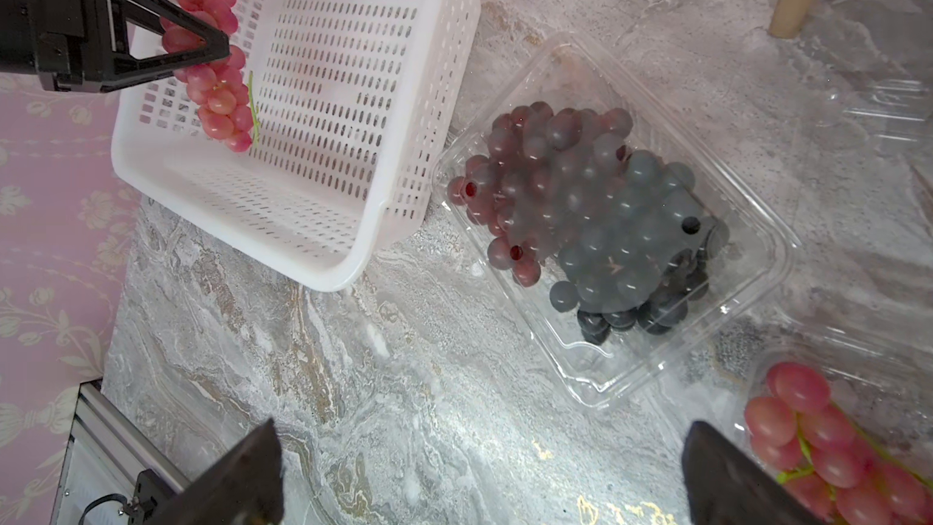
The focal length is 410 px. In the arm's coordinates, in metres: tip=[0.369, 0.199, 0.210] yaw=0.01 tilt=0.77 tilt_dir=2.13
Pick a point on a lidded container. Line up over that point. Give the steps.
Lidded container: pixel (604, 381)
Where the gripper would land: (613, 346)
Error right in the picture ≈ -0.007 m
Error up in the picture ≈ -0.021 m
Picture right, in the arm's axes = (cos(yaw), sin(yaw)) = (cos(0.01), sin(0.01)) = (1.000, 0.010)
Picture up, in the arm's axes = (-sin(yaw), cos(yaw)) = (-0.010, 1.000)
Move = error right * picture right + error up * picture up = -0.007 * (1.000, 0.010) + (-0.021) * (-0.010, 1.000) = (-0.007, -0.021) m
New position = tip + move = (0.369, 0.199) + (-0.007, -0.021) = (0.362, 0.178) m
Distance to move = sqrt((-0.007)^2 + (-0.021)^2) = 0.022 m
Lined up before the move (within 0.02 m)? 0.022 >= 0.02, so no
